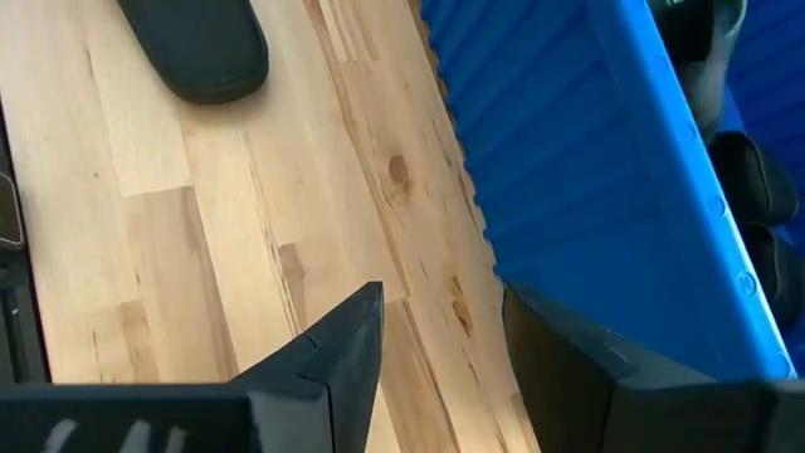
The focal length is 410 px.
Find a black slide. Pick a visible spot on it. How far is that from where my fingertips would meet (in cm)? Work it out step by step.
Where the fingertips would meet: at (444, 297), depth ≈ 10.9 cm
Black slide: at (201, 45), depth ≈ 29.0 cm
Forward = object depth − fingertip depth = 29.0 − 10.9 = 18.1 cm
Right of the fingertips ≈ -15.6 cm
Down from the fingertips ≈ -14.9 cm
Distance = √(forward² + right² + down²) = √(18.1² + (-15.6)² + (-14.9)²) = 28.2 cm
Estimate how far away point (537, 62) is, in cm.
25.4
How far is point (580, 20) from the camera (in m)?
0.216
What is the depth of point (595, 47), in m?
0.210
